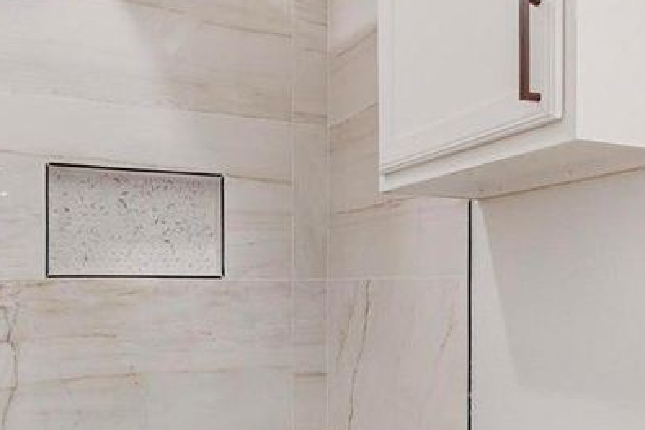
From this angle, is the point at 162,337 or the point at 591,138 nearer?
the point at 591,138

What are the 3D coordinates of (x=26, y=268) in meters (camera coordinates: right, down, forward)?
(-0.89, 0.17, 2.32)

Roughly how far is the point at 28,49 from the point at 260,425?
1408 mm

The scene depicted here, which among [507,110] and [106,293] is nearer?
[507,110]

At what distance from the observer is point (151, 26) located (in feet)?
8.28

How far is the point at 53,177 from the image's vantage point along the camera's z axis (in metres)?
2.38

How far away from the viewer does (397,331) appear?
2.15m

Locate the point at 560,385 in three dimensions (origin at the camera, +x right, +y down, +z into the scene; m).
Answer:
(0.50, 0.36, 1.49)

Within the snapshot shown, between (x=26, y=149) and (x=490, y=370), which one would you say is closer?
(x=490, y=370)

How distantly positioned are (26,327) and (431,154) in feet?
4.88

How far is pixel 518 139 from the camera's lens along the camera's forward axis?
1.20 metres

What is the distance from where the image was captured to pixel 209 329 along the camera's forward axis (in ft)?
8.20

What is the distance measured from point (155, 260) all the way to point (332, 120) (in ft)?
2.60

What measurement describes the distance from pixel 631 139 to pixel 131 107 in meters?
1.75

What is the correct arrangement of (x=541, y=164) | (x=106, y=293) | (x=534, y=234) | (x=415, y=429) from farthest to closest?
(x=106, y=293)
(x=415, y=429)
(x=534, y=234)
(x=541, y=164)

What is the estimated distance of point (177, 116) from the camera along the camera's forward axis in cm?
253

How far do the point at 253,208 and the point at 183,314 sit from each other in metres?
0.43

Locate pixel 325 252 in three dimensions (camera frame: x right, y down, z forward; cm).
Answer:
(2, 14, 267)

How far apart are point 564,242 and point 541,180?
140mm

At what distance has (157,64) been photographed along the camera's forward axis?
99.3 inches

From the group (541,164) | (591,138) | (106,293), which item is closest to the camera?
(591,138)

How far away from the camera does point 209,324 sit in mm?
2500

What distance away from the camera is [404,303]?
2.12m
